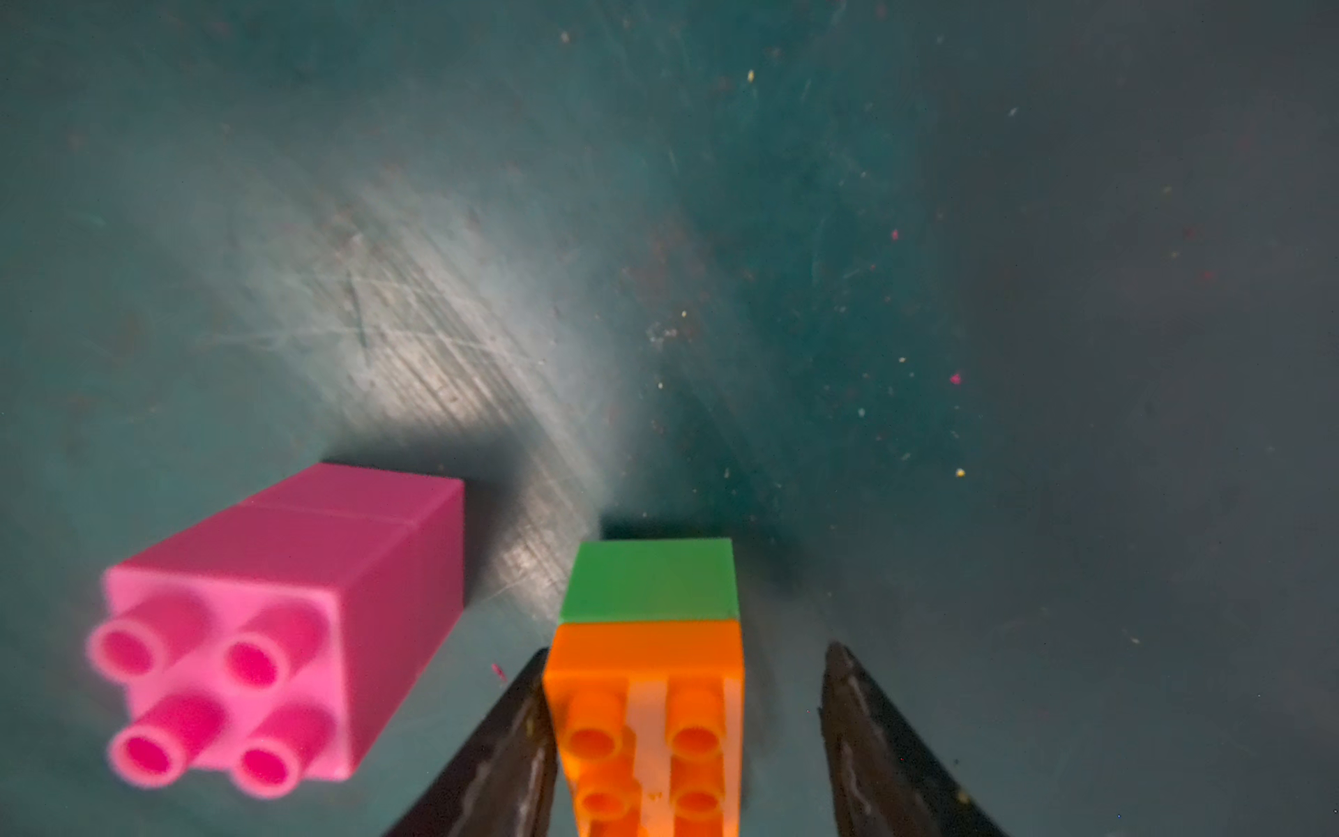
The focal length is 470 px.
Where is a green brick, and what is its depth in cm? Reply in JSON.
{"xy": [653, 579], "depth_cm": 8.9}
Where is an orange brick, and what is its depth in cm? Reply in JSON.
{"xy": [646, 724], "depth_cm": 7.6}
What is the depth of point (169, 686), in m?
0.069
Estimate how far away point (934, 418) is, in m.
0.104
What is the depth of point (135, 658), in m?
0.065
